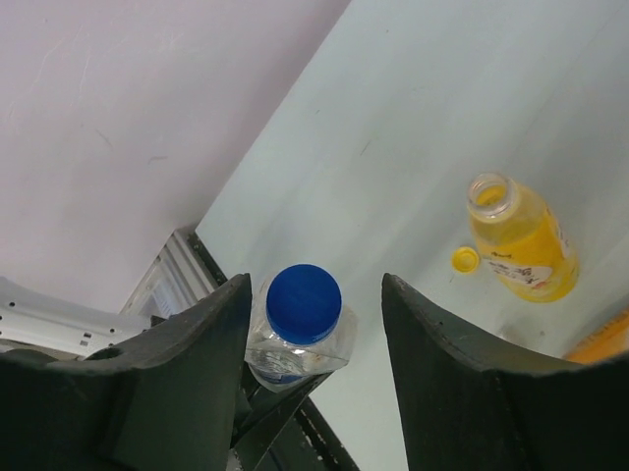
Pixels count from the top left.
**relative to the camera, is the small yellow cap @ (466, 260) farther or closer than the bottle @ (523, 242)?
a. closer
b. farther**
b

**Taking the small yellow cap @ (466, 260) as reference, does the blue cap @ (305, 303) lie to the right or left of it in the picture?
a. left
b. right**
a

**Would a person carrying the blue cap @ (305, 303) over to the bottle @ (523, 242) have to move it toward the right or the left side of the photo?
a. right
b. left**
a

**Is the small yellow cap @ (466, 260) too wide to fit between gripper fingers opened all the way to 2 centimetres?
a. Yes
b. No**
a

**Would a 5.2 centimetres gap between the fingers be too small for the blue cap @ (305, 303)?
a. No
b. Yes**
a

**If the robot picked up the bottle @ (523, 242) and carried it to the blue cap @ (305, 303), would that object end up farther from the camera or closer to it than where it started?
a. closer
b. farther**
a

